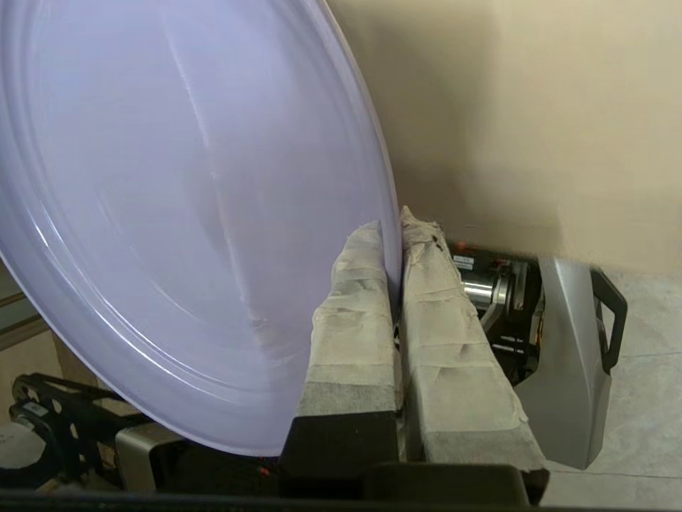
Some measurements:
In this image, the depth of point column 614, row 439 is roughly 1.034 m.
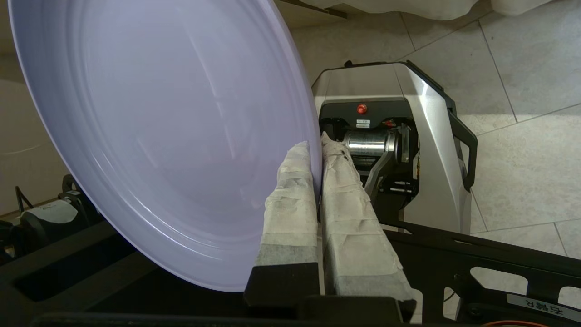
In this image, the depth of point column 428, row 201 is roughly 0.832 m.
